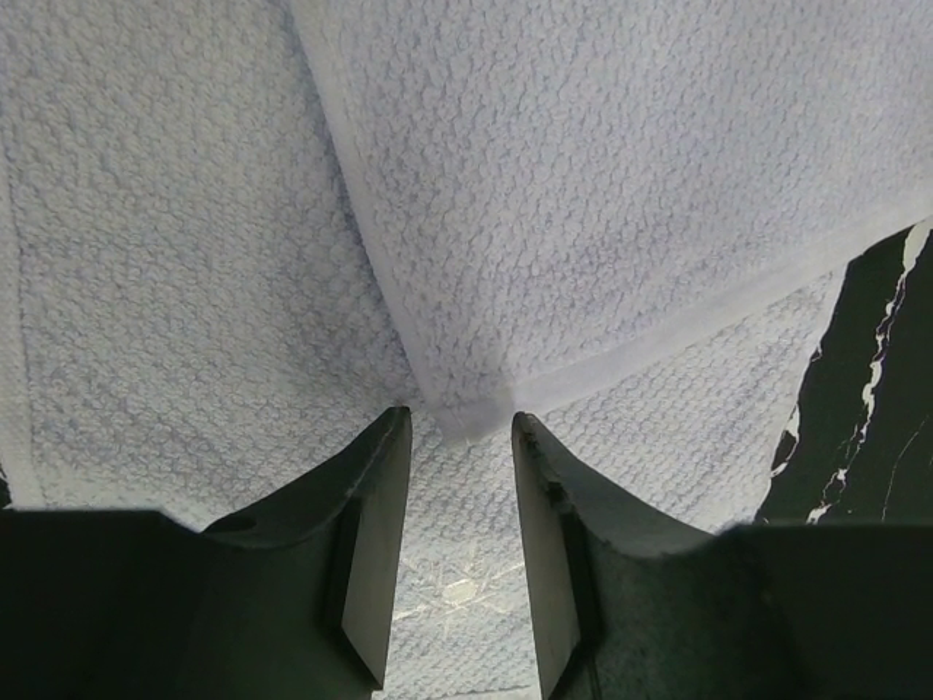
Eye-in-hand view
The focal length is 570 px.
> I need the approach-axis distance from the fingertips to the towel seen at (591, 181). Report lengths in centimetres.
5.3 centimetres
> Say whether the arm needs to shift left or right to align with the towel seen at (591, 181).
right
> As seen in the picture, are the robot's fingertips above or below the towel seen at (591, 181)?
below
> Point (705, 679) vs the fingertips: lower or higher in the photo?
lower
